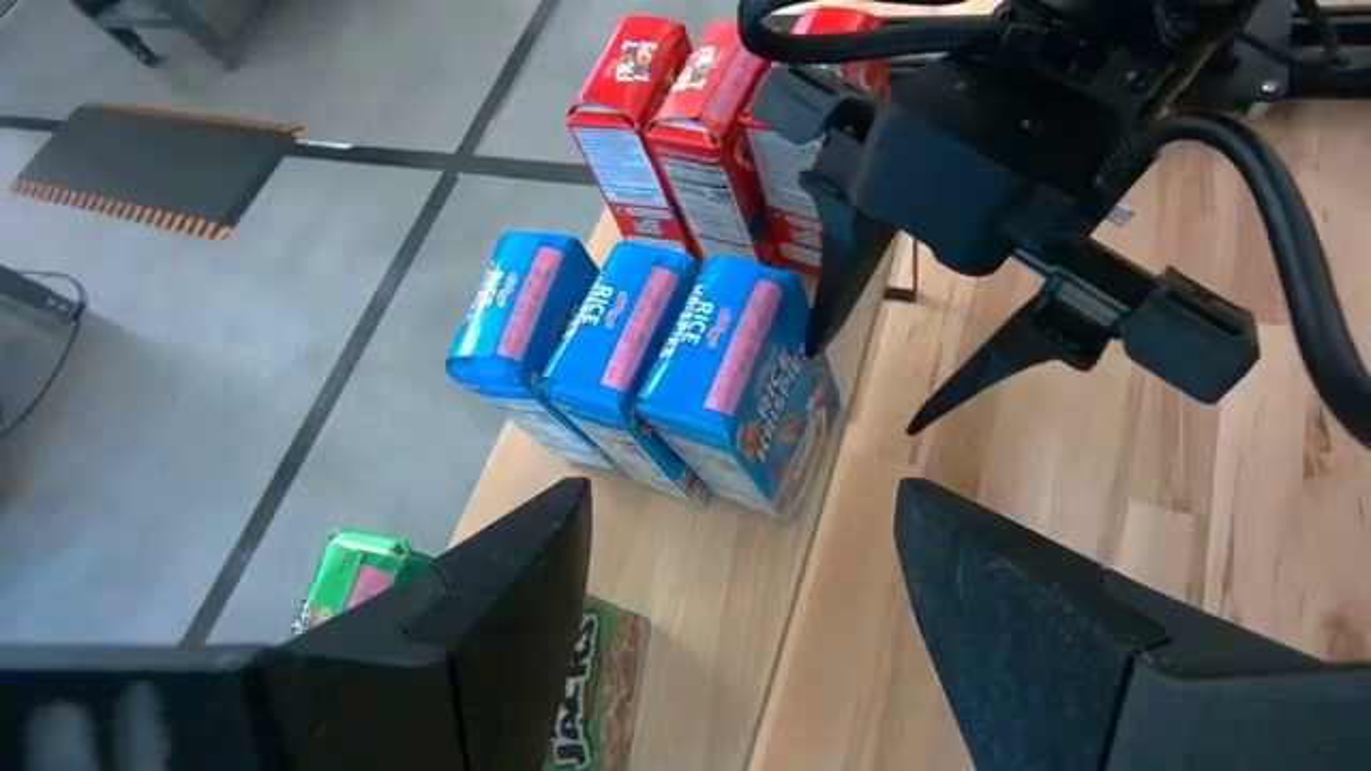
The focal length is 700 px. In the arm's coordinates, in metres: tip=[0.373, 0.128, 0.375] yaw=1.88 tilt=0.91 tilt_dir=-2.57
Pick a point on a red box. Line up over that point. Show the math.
Red box: pixel (697, 140)
Going straight down, the gripper lands at: (899, 714)
Gap right in the image: about -0.042 m
Gap up in the image: about 0.216 m
Image right, in the arm's axes = (cos(yaw), sin(yaw)) = (cos(1.88), sin(1.88)) = (-0.304, 0.953)
Image up, in the arm's axes = (-sin(yaw), cos(yaw)) = (-0.953, -0.304)
Move = gap right * image right + gap up * image up = -0.042 * (-0.304, 0.953) + 0.216 * (-0.953, -0.304) = (-0.193, -0.106) m
New position = tip + move = (0.373, 0.128) + (-0.193, -0.106) = (0.180, 0.022) m
Distance to move = sqrt((-0.193)^2 + (-0.106)^2) = 0.220 m
Lined up before moving (within 0.02 m)? 0.220 >= 0.02, so no
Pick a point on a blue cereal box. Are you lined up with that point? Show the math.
Blue cereal box: pixel (740, 405)
Going straight down, the gripper lands at: (899, 714)
Gap right in the image: about -0.029 m
Gap up in the image: about 0.082 m
Image right, in the arm's axes = (cos(yaw), sin(yaw)) = (cos(1.88), sin(1.88)) = (-0.304, 0.953)
Image up, in the arm's axes = (-sin(yaw), cos(yaw)) = (-0.953, -0.304)
Move = gap right * image right + gap up * image up = -0.029 * (-0.304, 0.953) + 0.082 * (-0.953, -0.304) = (-0.069, -0.053) m
New position = tip + move = (0.373, 0.128) + (-0.069, -0.053) = (0.304, 0.075) m
Distance to move = sqrt((-0.069)^2 + (-0.053)^2) = 0.087 m
Lined up (within 0.02 m)? 0.087 >= 0.02, so no
